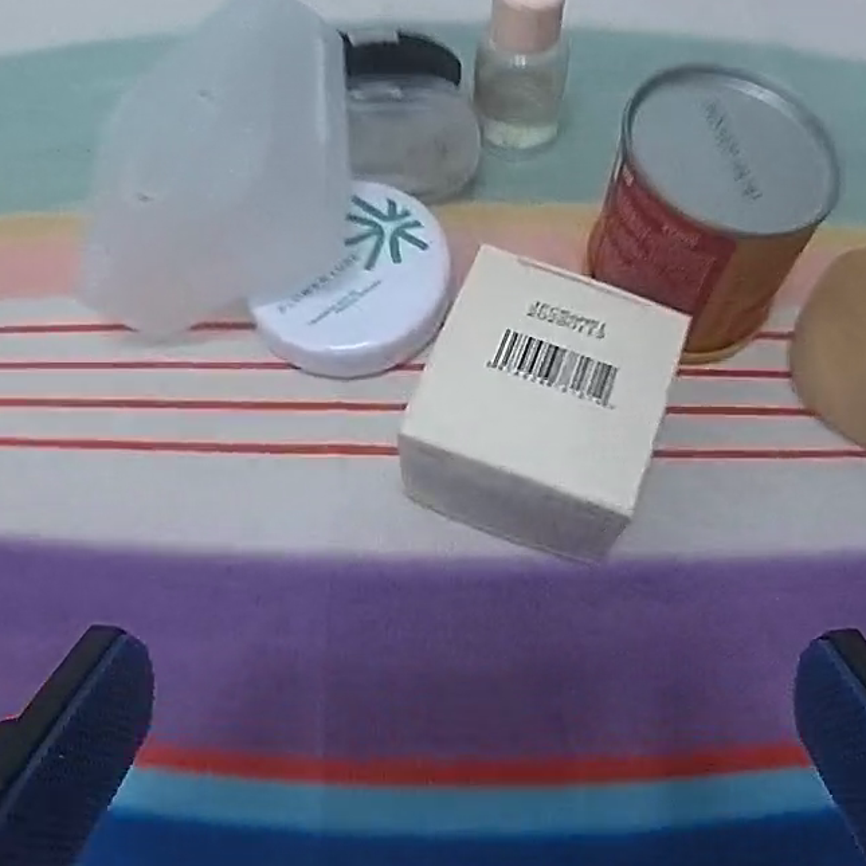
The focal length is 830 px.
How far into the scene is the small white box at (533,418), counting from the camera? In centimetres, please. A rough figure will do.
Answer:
17
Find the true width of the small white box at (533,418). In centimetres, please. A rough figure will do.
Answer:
5
